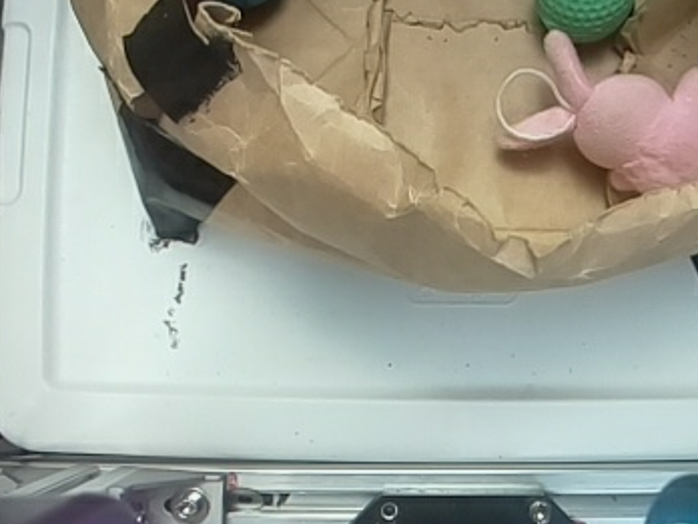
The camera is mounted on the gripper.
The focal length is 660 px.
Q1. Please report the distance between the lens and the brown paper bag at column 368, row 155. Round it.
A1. ~0.17 m.

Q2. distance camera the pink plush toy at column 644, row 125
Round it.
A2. ~0.26 m.

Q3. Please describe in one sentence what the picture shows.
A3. The picture shows an open, crumpled brown paper container holding a pink plush toy and a green textured object, resting on a white plastic surface with metal hardware along the bottom edge.

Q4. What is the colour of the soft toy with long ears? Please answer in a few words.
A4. It is pink.

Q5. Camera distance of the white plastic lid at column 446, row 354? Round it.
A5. ~0.28 m.

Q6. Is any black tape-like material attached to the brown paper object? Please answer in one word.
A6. Yes

